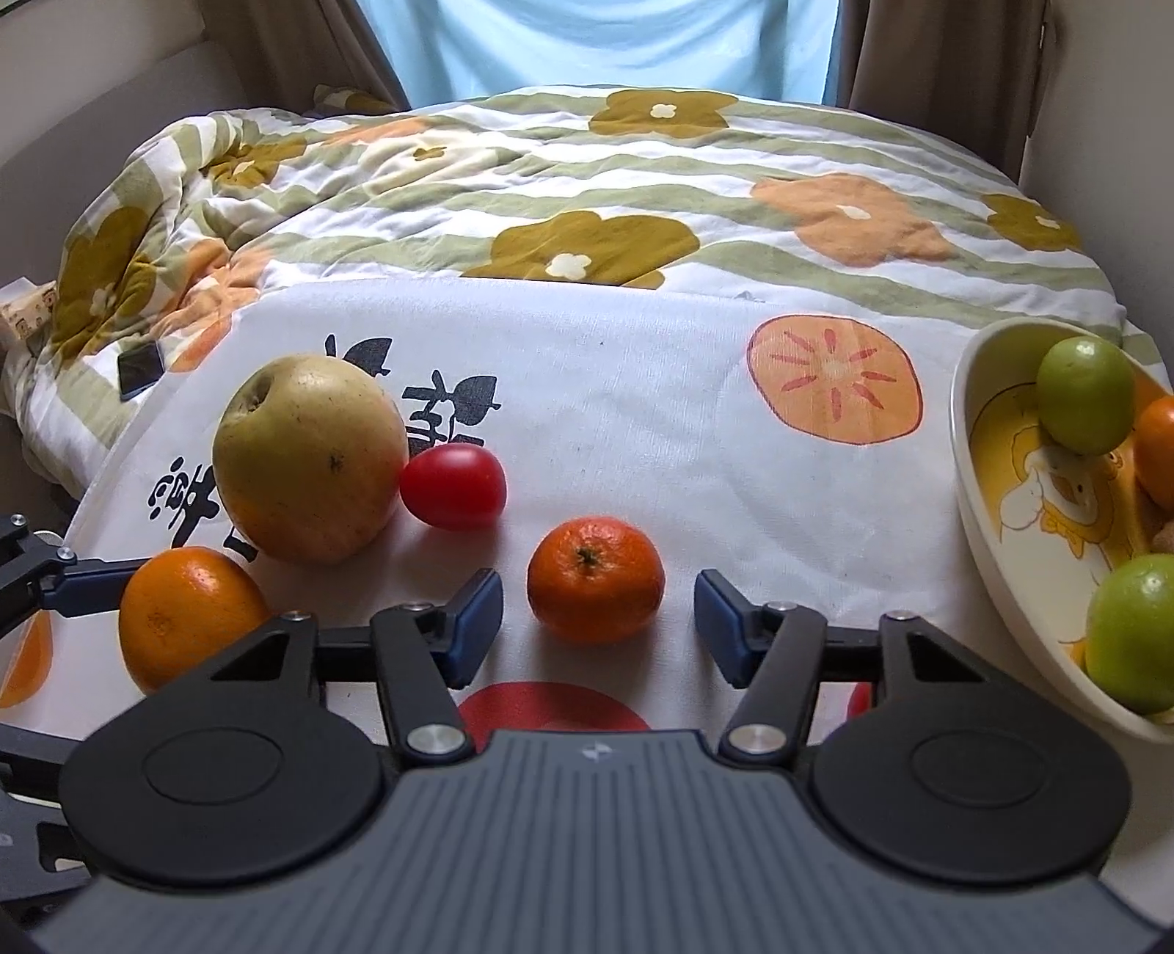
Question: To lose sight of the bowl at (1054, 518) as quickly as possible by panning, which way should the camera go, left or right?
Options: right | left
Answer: left

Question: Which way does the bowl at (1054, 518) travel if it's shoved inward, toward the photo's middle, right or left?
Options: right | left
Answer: left

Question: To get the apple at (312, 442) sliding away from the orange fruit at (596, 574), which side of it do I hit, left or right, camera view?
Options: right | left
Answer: right

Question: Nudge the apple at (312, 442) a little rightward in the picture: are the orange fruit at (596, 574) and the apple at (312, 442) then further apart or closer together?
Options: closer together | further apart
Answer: closer together

